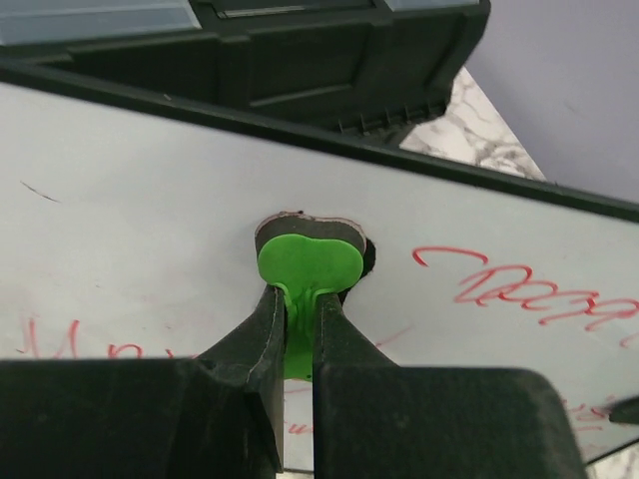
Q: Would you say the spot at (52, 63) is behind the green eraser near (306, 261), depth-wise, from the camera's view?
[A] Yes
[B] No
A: [A]
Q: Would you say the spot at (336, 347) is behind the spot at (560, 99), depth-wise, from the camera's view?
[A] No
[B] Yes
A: [A]
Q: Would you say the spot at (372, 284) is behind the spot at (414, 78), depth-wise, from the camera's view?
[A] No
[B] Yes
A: [A]
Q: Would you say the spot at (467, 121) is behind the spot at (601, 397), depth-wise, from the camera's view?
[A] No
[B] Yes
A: [B]
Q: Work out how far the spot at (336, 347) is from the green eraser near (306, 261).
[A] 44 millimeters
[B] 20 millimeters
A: [A]
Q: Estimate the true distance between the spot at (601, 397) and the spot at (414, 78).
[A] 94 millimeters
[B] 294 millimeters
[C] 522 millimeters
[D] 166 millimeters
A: [B]
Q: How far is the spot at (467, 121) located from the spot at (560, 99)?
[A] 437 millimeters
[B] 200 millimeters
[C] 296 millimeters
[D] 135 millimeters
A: [D]
